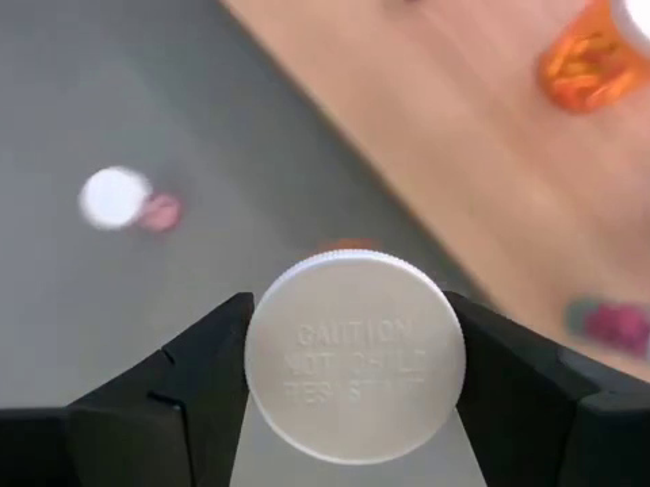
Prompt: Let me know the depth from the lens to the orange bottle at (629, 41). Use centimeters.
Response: The orange bottle at (629, 41) is at a depth of 14 centimeters.

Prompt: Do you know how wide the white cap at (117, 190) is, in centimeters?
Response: Measured across, the white cap at (117, 190) comes to 3 centimeters.

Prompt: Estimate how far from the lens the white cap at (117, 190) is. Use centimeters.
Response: From where the picture was taken, the white cap at (117, 190) is about 19 centimeters away.

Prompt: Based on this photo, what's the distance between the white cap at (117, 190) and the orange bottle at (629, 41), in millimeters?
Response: The distance from the white cap at (117, 190) to the orange bottle at (629, 41) is 201 millimeters.

